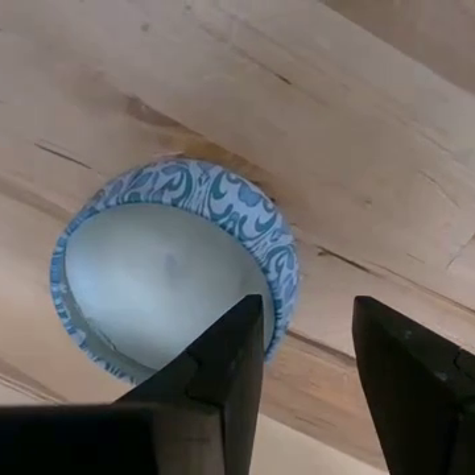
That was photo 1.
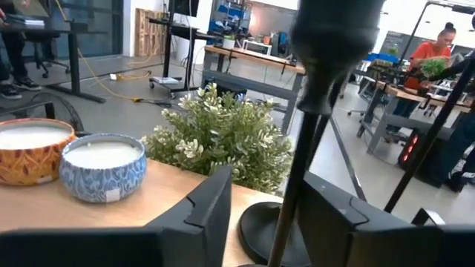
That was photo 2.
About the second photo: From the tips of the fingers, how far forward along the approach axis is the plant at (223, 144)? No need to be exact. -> The plant at (223, 144): 14 centimeters.
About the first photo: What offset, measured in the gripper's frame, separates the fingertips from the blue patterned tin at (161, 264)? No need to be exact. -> Looks like 4 centimeters left, 1 centimeter up and 1 centimeter forward.
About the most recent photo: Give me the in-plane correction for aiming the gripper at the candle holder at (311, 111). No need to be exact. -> 1 centimeter right and 4 centimeters up.
